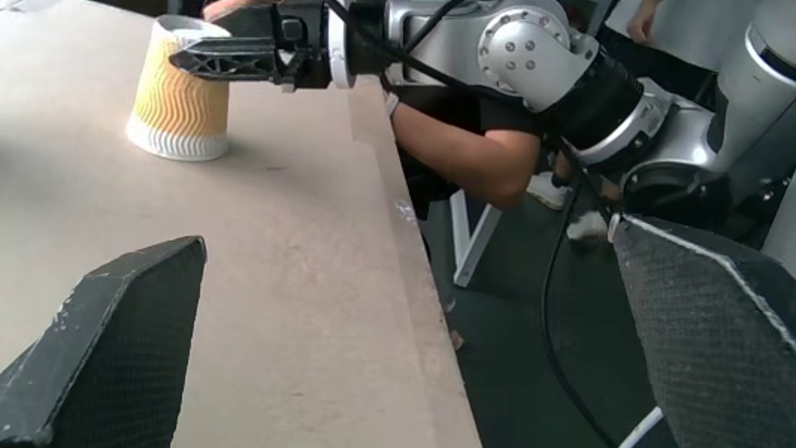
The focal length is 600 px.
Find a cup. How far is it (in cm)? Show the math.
Pixel: (181, 111)
Endpoints: (177, 17), (177, 159)
Span in pixels = 159 − 17 = 142 px
Real span ≈ 9.4 cm
Depth = focal length × real span ÷ span in pixels = 600 × 9.4 ÷ 142 = 39.7 cm
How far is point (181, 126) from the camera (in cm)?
39.1
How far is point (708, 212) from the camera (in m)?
0.364
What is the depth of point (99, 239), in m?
0.311
